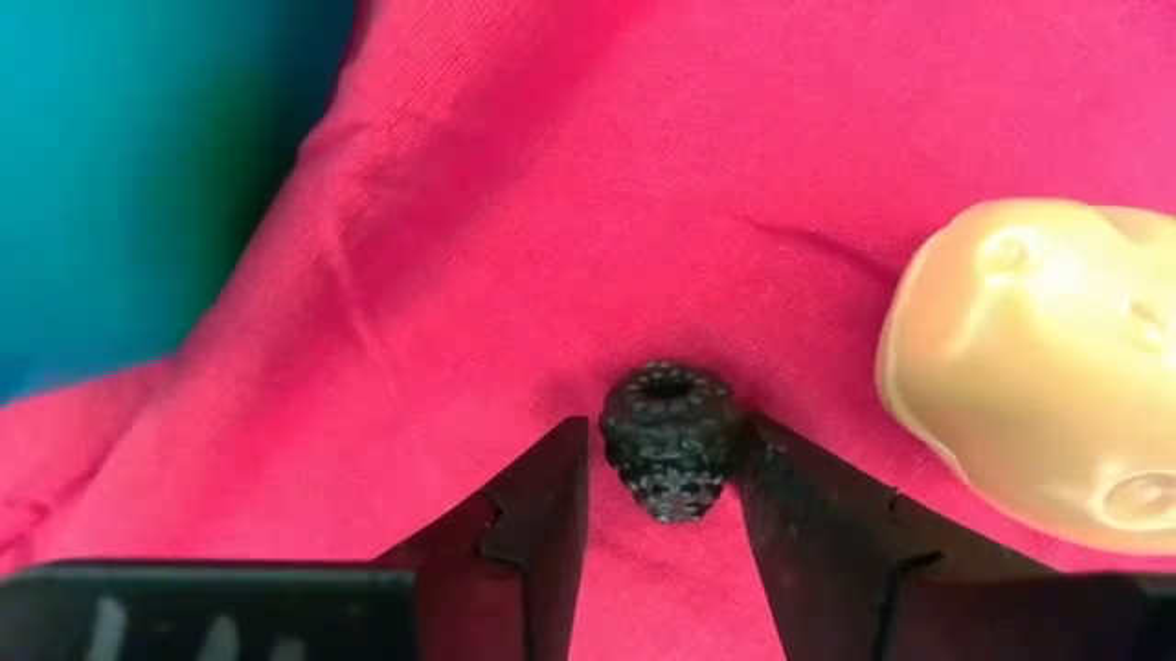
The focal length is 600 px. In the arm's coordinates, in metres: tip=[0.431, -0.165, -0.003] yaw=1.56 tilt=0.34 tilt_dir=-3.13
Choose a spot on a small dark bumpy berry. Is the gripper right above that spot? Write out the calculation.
Small dark bumpy berry: at (671, 415)
Going straight down, the gripper lands at: (648, 441)
Gap right in the picture ≈ 0.002 m
Gap up in the picture ≈ 0.007 m
Picture right, in the arm's axes = (cos(yaw), sin(yaw)) = (cos(1.56), sin(1.56)) = (0.011, 1.000)
Picture up, in the arm's axes = (-sin(yaw), cos(yaw)) = (-1.000, 0.011)
Move = gap right × picture right + gap up × picture up = 0.002 × (0.011, 1.000) + 0.007 × (-1.000, 0.011) = (-0.007, 0.002) m
Goal = tip + move = (0.431, -0.165) + (-0.007, 0.002) = (0.424, -0.163) m
Length of the move = √((-0.007)² + 0.002²) = 0.007 m
Lined up (within 0.02 m)? 0.007 < 0.02, so yes
